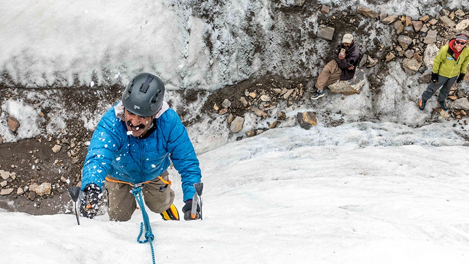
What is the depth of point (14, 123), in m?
6.316
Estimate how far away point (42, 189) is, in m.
6.176
